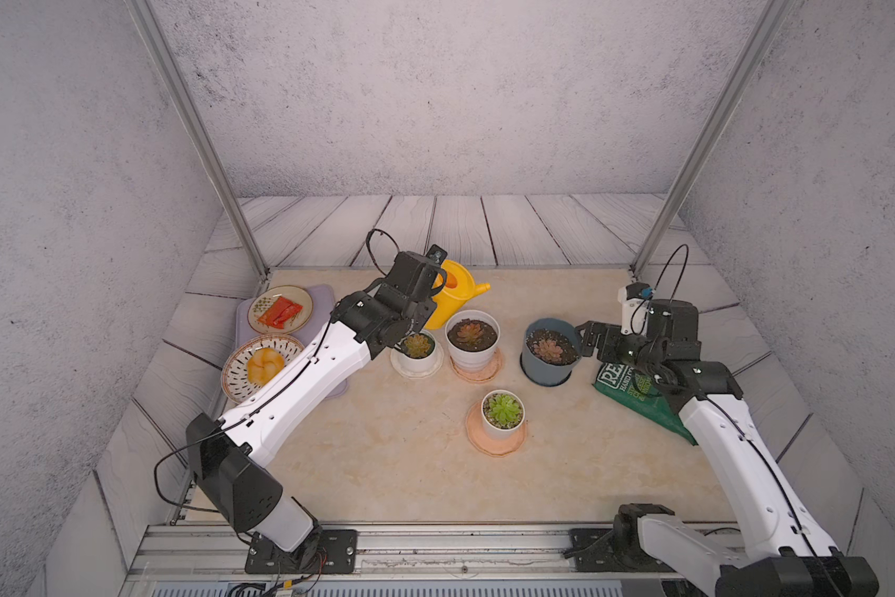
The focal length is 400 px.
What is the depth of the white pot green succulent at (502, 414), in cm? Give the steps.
Endpoints: (480, 414), (524, 414)
Actual span ≈ 9.3 cm
Span in pixels = 524 - 480 = 44 px
Depth = focal length · actual span / span in pixels = 400 · 9.3 / 44 = 84.5 cm
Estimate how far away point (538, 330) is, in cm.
97.2
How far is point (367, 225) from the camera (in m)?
1.151
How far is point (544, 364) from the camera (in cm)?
87.5
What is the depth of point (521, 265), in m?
1.267
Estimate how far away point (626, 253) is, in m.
1.230
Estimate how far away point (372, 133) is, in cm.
95.3
